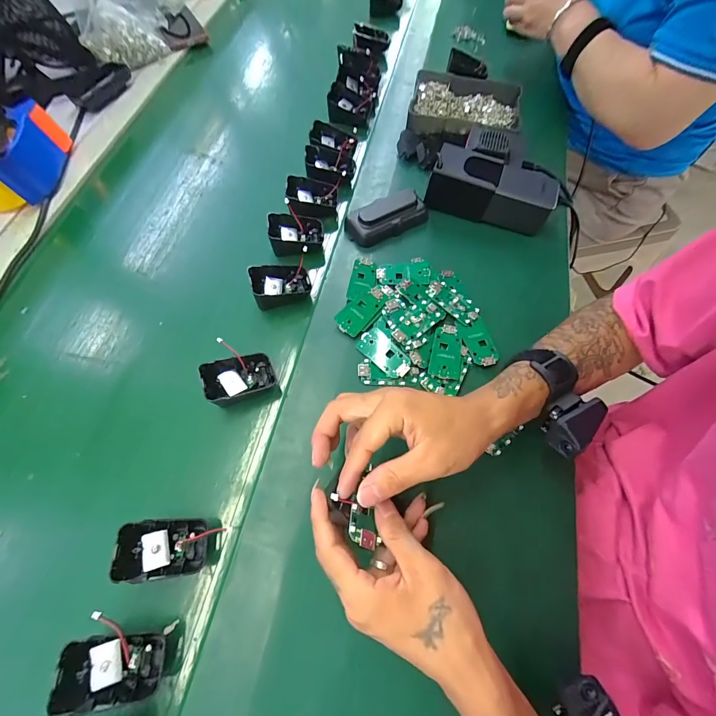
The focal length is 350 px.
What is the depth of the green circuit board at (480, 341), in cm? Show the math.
Opposite edges: (470, 325), (489, 367)
Real size ~ 5.1 cm
Size in the image = sqrt((489 - 470)**2 + (367 - 325)**2) = 46 px
Depth = focal length * real size / size in the image = 350 * 5.1 / 46 = 38.8 cm
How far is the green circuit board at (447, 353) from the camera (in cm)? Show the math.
Opposite edges: (442, 326), (433, 377)
Real size ~ 5.5 cm
Size in the image = sqrt((442 - 433)**2 + (377 - 326)**2) = 52 px
Depth = focal length * real size / size in the image = 350 * 5.5 / 52 = 37.0 cm
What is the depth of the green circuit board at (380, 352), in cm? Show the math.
Opposite edges: (363, 333), (407, 373)
Real size ~ 6.5 cm
Size in the image = sqrt((407 - 363)**2 + (373 - 333)**2) = 59 px
Depth = focal length * real size / size in the image = 350 * 6.5 / 59 = 38.6 cm
